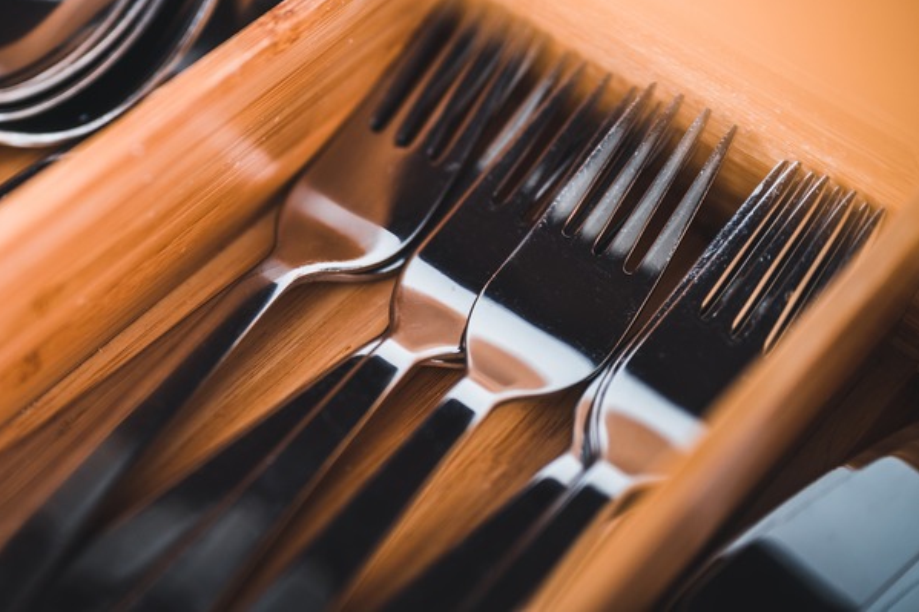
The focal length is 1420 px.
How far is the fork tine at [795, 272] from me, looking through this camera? 11.0 in
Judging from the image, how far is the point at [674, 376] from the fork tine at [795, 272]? 1.3 in
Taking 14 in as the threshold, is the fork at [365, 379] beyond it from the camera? no
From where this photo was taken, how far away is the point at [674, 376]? 10.6 in
